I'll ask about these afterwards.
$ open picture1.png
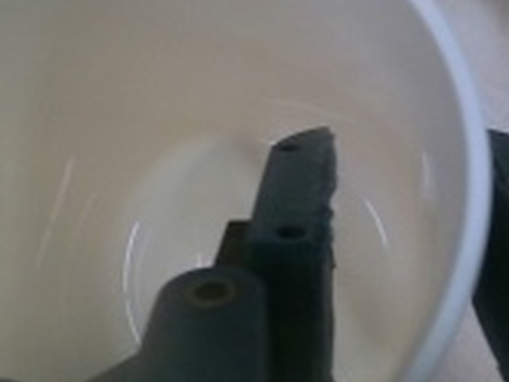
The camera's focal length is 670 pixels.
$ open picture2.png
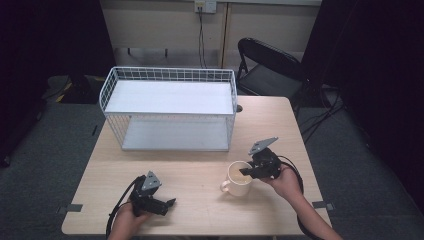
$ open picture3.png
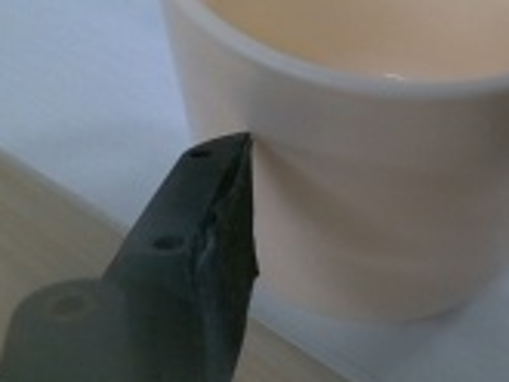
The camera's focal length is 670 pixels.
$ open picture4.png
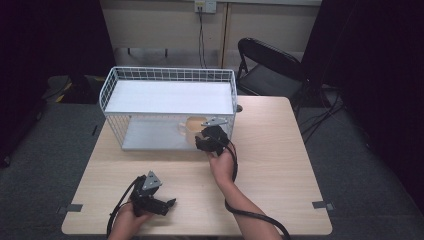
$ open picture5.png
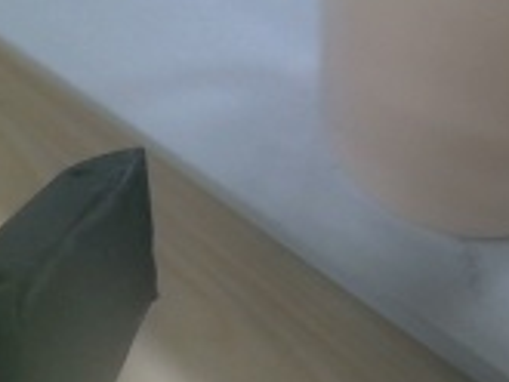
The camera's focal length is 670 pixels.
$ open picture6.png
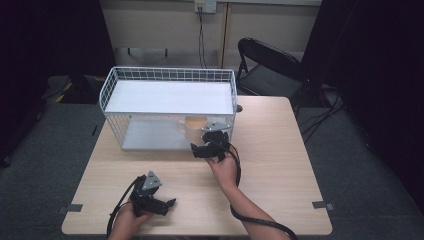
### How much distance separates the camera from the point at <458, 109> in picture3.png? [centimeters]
8

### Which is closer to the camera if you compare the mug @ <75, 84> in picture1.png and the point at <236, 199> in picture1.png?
mug @ <75, 84> in picture1.png

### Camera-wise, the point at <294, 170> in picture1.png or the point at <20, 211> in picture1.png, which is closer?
point at <294, 170> in picture1.png

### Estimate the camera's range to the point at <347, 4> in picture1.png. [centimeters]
11

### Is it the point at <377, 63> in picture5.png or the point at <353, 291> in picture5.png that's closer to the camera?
point at <377, 63> in picture5.png

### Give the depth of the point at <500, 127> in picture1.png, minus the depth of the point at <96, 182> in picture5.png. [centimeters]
8

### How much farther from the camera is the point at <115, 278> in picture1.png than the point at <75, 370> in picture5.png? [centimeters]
7

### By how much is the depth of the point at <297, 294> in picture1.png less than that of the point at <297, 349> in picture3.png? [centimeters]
10

